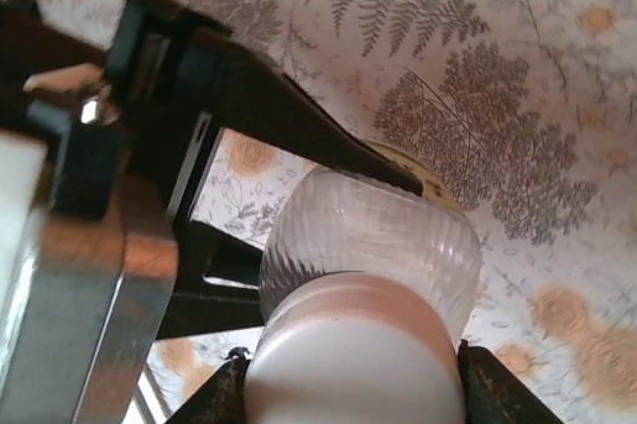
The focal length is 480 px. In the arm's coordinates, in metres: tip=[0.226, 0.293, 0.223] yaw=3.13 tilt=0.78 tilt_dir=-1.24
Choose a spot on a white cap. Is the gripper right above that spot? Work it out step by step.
White cap: at (354, 404)
Where the gripper would land: (350, 377)
Error right in the image: about 0.004 m
Error up in the image: about -0.004 m
Image right, in the arm's axes = (cos(yaw), sin(yaw)) = (cos(3.13), sin(3.13)) = (-1.000, 0.012)
Image up, in the arm's axes = (-sin(yaw), cos(yaw)) = (-0.012, -1.000)
Move = error right * image right + error up * image up = 0.004 * (-1.000, 0.012) + (-0.004) * (-0.012, -1.000) = (-0.004, 0.004) m
New position = tip + move = (0.226, 0.293) + (-0.004, 0.004) = (0.222, 0.297) m
Length of the move = sqrt((-0.004)^2 + 0.004^2) = 0.006 m
Lined up (within 0.02 m)? 0.006 < 0.02, so yes
